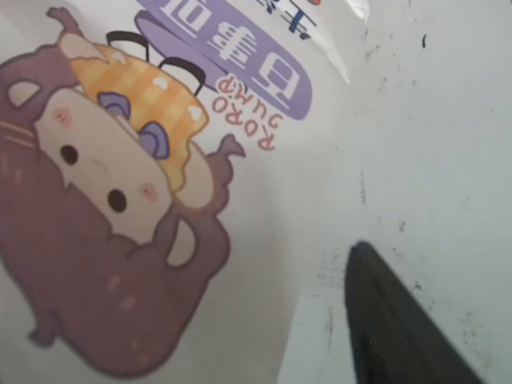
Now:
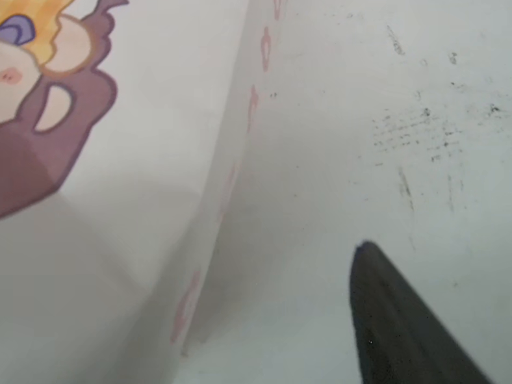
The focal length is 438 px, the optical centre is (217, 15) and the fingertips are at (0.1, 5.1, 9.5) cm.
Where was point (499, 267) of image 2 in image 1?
out of view
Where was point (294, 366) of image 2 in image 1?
out of view
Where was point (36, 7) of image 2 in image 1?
[171, 121]
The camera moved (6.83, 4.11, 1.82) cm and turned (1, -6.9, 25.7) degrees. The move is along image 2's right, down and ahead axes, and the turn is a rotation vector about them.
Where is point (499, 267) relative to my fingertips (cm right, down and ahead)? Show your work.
Match in image 1: out of view, so can't triangulate
Depth by eye: about 19.9 cm
Right of the camera: about 12.9 cm
Down from the camera: about 10.7 cm
From the fingertips = (right, down, depth) - fingertips = (12.9, 10.7, 19.9) - (0.1, 5.1, 9.5) = (12.8, 5.6, 10.4) cm
If I closed now, would that point be between the fingertips? no
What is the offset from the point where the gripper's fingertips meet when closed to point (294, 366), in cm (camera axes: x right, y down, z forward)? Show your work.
Match in image 1: out of view, so can't triangulate
Depth by eye: about 18.5 cm
Right of the camera: about 3.3 cm
Down from the camera: about 13.9 cm
From the fingertips = (right, down, depth) - fingertips = (3.3, 13.9, 18.5) - (0.1, 5.1, 9.5) = (3.2, 8.8, 9.0) cm
If I closed now, would that point be between the fingertips? no
